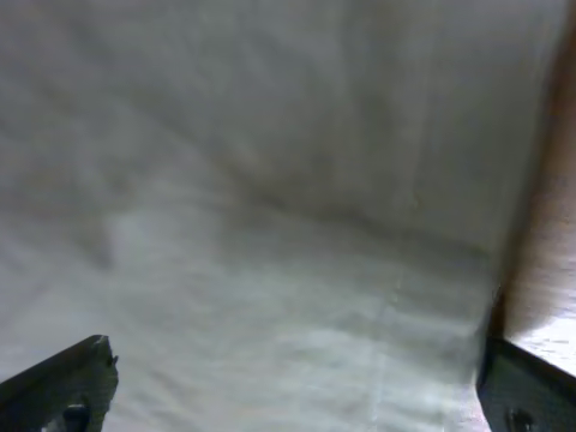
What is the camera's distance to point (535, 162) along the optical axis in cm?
7.8

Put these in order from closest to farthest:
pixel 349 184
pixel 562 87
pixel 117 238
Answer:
pixel 562 87
pixel 349 184
pixel 117 238

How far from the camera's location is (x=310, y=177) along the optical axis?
0.313ft

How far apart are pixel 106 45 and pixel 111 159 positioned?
31 mm

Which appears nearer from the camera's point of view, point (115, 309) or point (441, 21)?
point (441, 21)

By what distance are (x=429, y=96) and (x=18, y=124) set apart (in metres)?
0.117

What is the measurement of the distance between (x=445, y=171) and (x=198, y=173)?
0.204 feet

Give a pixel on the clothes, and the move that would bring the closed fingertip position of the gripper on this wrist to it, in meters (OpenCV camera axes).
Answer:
(252, 205), offset (-0.011, -0.037, 0.009)

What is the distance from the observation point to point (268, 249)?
0.107 metres

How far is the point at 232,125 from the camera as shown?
0.097 m

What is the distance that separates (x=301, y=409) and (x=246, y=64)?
10.6cm

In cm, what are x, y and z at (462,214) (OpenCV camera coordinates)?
(4.0, 0.0, 8.7)

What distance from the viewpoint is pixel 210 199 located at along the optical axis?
0.351 feet

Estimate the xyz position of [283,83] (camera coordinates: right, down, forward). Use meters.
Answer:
(-0.001, -0.030, 0.089)

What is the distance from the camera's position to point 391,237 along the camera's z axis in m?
0.094

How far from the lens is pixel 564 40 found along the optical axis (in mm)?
69

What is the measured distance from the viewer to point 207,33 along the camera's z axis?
90mm

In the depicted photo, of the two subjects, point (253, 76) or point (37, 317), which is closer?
point (253, 76)
